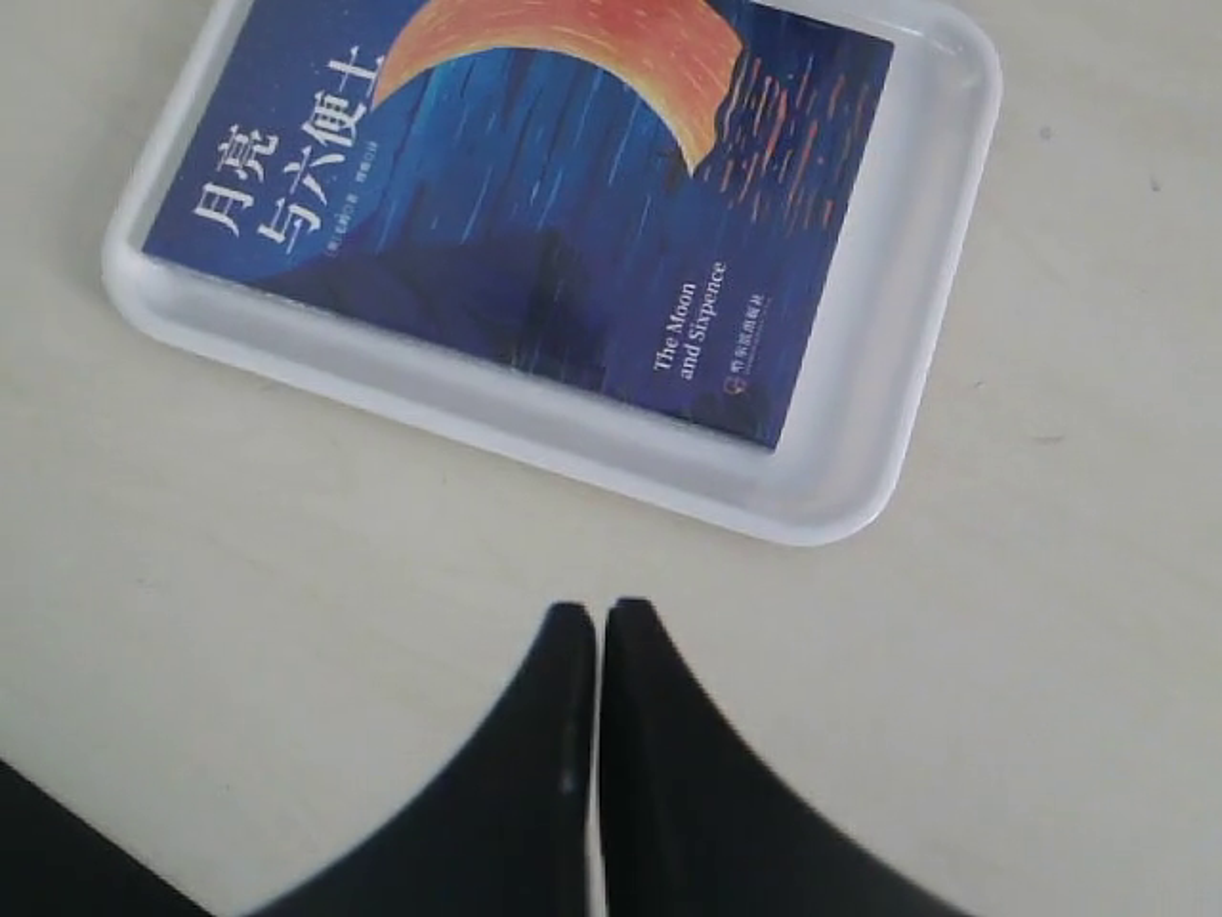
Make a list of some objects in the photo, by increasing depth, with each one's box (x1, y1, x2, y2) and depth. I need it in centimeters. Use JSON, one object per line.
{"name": "white plastic tray", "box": [103, 0, 1001, 546], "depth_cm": 29.8}
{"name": "blue book", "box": [145, 0, 894, 449], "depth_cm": 30.8}

